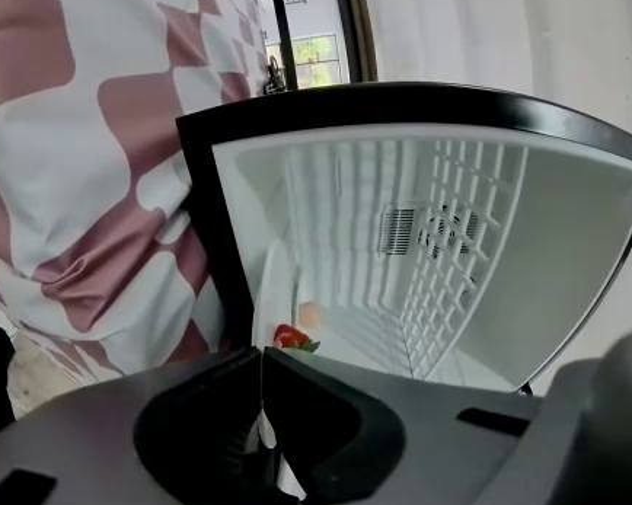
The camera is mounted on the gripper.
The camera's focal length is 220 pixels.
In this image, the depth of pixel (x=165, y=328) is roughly 12.0 centimeters.
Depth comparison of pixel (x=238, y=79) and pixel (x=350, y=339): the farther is pixel (x=350, y=339).
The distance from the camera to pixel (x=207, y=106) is 17.6 centimeters.
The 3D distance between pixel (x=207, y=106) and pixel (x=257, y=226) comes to 14.2 centimeters.
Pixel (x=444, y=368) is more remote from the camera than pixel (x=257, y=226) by 18.4 centimeters.
